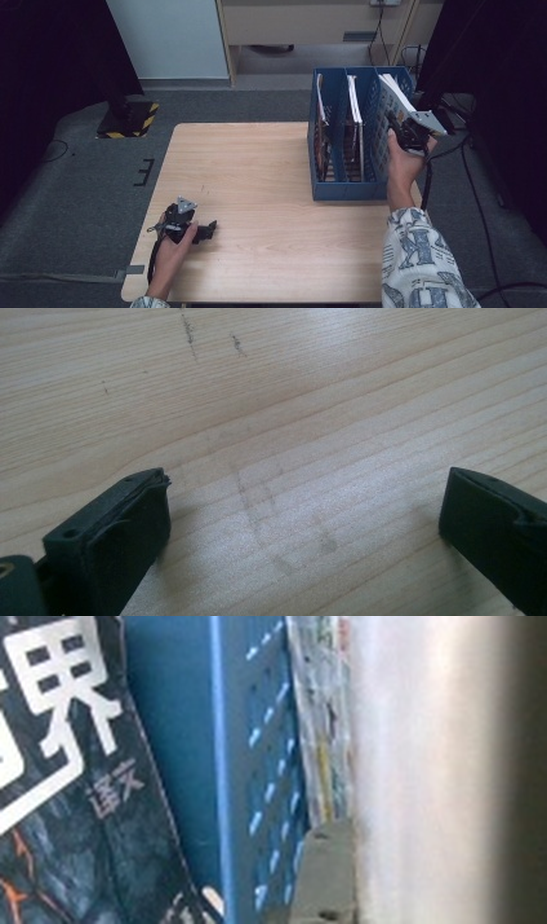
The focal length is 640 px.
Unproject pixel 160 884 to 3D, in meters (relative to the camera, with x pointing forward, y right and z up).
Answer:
(0.217, -0.037, -0.039)

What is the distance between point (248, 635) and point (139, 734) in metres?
0.081

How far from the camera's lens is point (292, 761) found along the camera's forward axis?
188 millimetres

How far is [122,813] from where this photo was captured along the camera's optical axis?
0.204 m

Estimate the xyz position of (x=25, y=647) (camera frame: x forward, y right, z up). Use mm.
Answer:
(176, -62, 31)

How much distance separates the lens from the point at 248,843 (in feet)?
0.466

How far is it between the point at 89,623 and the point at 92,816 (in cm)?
5.6

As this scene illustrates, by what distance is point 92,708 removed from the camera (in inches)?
7.80

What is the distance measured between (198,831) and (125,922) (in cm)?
5.4

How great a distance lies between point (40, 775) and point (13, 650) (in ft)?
0.104

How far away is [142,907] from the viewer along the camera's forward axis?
206 millimetres

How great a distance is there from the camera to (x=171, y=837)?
0.230 metres

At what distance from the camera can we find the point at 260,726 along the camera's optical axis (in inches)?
6.13

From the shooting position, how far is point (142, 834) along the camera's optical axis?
0.213 metres

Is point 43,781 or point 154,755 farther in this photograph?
point 154,755

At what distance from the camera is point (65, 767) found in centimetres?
18.3

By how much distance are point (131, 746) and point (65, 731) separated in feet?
0.099

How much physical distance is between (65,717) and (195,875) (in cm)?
8.9

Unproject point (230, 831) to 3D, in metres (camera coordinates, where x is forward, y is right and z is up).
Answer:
(0.127, -0.008, -0.012)
